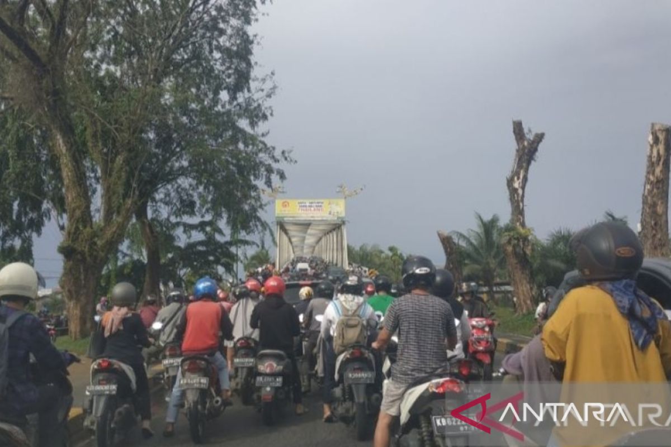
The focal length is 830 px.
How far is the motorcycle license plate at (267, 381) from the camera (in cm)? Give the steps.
Edge pixels: (255, 381), (282, 381)
Real size ≈ 30.4 cm
Size in the image = 282 − 255 = 27 px
Distance from the camera = focal length × real size ÷ size in the image = 830 × 30.4 ÷ 27 = 934.5 cm
